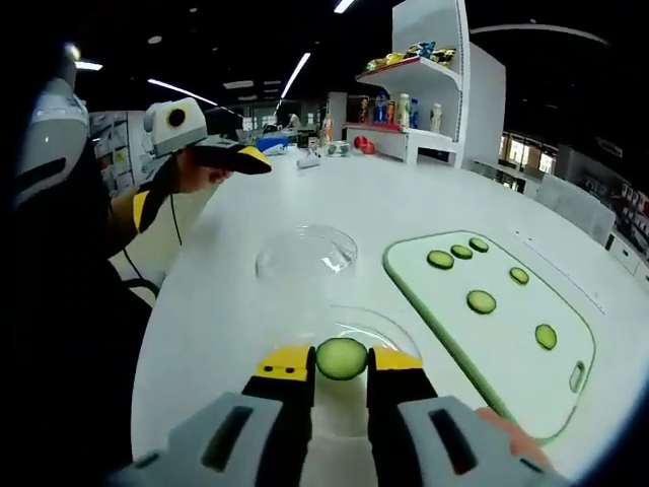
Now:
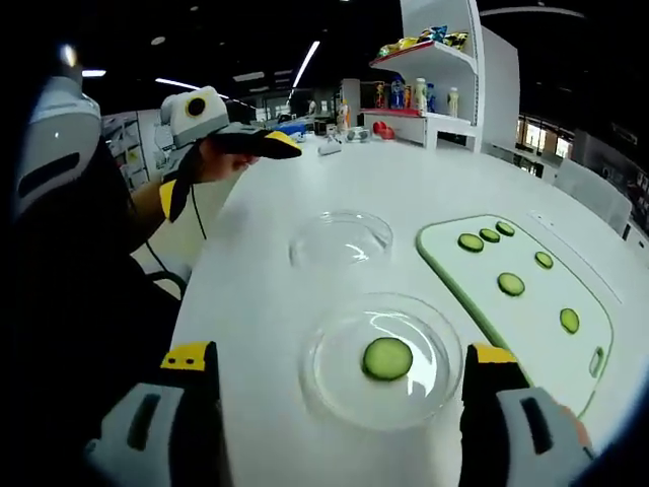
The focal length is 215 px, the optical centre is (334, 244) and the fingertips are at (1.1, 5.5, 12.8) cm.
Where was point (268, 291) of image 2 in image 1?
[232, 303]
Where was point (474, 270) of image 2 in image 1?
[441, 287]
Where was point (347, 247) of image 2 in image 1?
[311, 262]
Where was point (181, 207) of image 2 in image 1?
[151, 219]
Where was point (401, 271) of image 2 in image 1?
[364, 287]
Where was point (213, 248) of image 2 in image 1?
[186, 258]
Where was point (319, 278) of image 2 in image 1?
[282, 292]
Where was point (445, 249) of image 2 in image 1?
[412, 265]
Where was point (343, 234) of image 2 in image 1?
[308, 249]
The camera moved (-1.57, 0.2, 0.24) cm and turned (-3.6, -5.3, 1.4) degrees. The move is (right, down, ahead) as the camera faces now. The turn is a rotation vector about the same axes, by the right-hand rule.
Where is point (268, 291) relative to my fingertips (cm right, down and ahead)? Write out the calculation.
Same point in image 1: (232, 303)
Lens distortion: too large to triangulate
Depth ≈ 18.5 cm
Right of the camera ≈ -6.0 cm
Down from the camera ≈ 4.3 cm
Offset = (right, down, depth) − fingertips = (-6.0, 4.3, 18.5) − (1.1, 5.5, 12.8) = (-7.1, -1.2, 5.7) cm
Would the fingertips close on that exact spot? no
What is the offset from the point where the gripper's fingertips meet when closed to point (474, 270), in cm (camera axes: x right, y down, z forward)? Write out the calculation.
Same point in image 1: (441, 287)
Lens distortion: too large to triangulate
Depth ≈ 18.1 cm
Right of the camera ≈ 14.0 cm
Down from the camera ≈ 2.6 cm
Offset = (right, down, depth) − fingertips = (14.0, 2.6, 18.1) − (1.1, 5.5, 12.8) = (12.9, -2.9, 5.3) cm
Would the fingertips close on that exact spot? no
